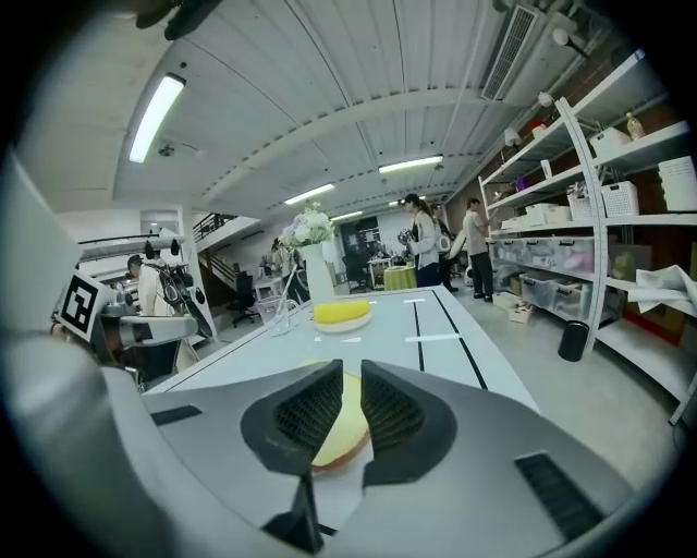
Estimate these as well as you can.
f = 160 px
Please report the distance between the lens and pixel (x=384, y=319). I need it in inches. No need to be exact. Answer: 16
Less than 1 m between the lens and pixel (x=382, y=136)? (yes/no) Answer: No.
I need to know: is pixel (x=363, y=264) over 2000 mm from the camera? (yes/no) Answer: Yes.
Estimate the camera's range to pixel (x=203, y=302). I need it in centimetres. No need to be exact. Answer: 225
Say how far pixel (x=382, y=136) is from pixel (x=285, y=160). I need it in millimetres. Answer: 1761
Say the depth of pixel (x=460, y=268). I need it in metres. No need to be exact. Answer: 4.50
